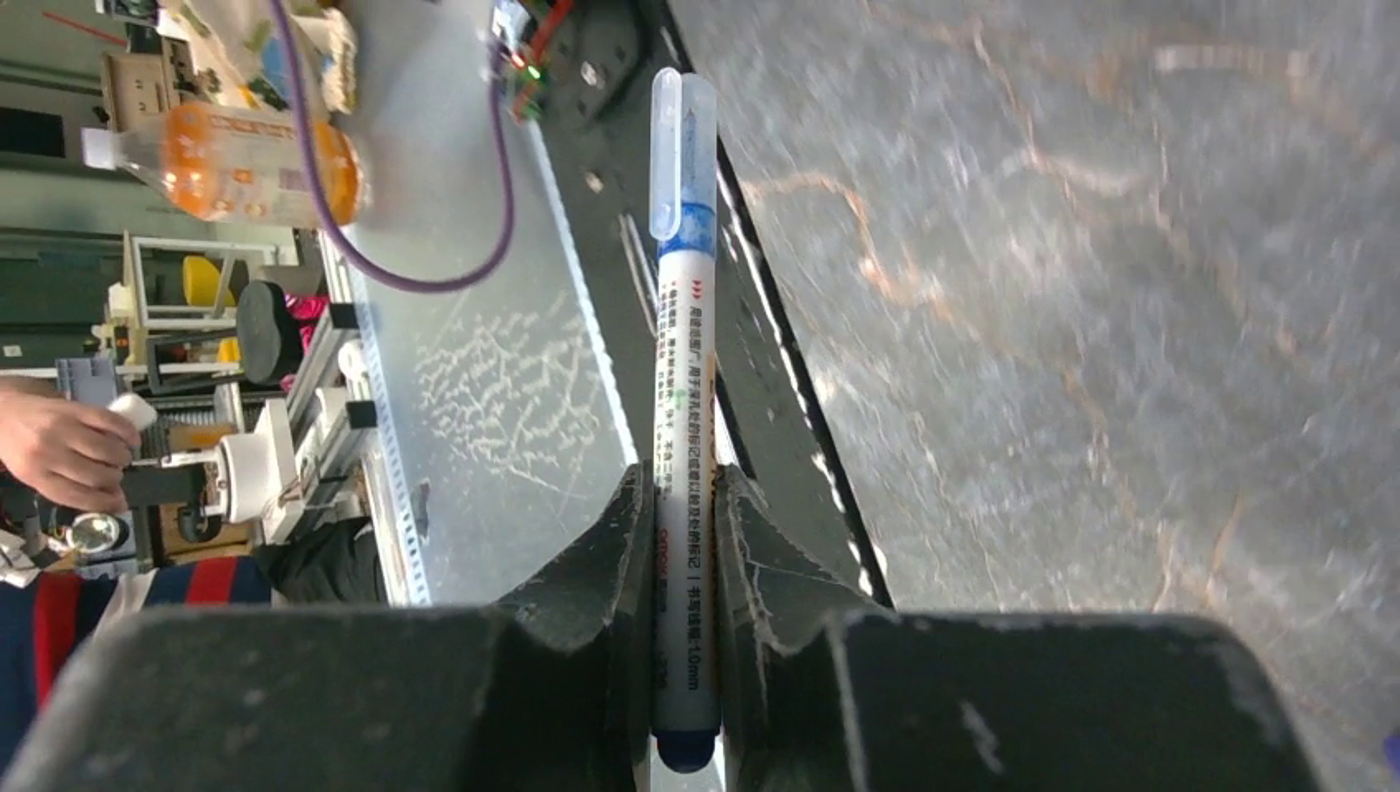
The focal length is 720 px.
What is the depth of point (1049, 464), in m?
0.218
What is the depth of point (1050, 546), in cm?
22.0
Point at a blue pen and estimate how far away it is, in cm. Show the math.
Location: (682, 94)
Opposite edges: (656, 420), (714, 419)
Span in pixels = √((714 − 656)² + (420 − 419)²) = 58 px
Real span ≈ 1.1 cm
Depth = focal length × real span / span in pixels = 720 × 1.1 / 58 = 13.7 cm
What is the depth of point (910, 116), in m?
0.245
